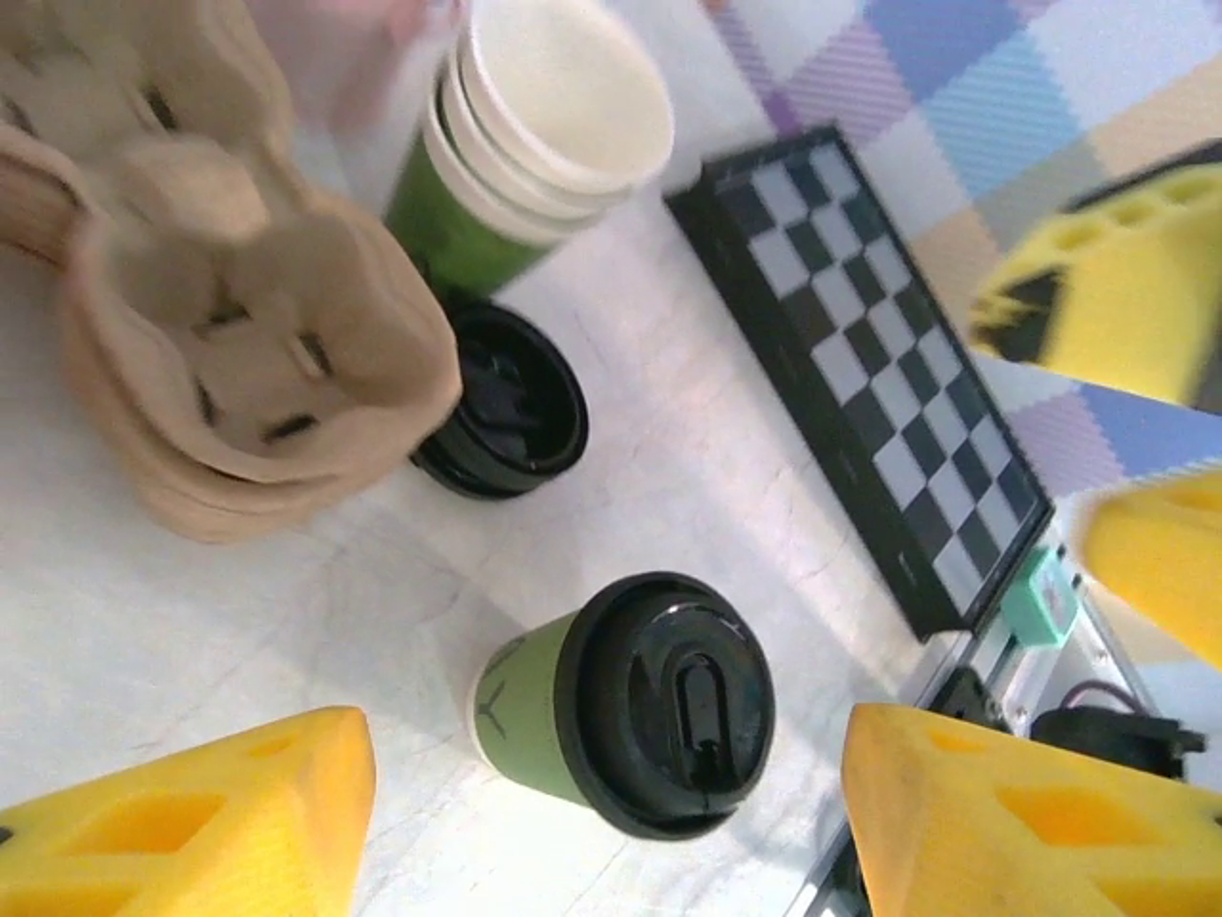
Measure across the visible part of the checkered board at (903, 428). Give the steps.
Real span ≈ 34.9 cm
Opposite edges: (744, 153), (999, 595)
Apparent span = √((999 − 744)² + (595 − 153)²) = 510 px
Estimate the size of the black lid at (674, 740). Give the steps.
Real span ≈ 8.5 cm
Opposite edges: (674, 575), (674, 837)
Apparent span = 837 − 575 = 262 px
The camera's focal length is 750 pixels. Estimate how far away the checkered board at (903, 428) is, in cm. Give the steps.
Depth = focal length × real span / apparent span = 750 × 34.9 / 510 = 51.3 cm
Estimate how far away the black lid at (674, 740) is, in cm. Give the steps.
Depth = focal length × real span / apparent span = 750 × 8.5 / 262 = 24.3 cm
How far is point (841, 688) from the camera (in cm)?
46.1
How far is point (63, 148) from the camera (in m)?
0.266
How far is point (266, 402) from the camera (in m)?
0.264
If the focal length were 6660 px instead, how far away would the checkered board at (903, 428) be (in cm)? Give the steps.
Depth = focal length × real span / apparent span = 6660 × 34.9 / 510 = 455.8 cm
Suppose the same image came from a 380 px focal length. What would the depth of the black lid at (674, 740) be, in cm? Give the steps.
Depth = focal length × real span / apparent span = 380 × 8.5 / 262 = 12.3 cm
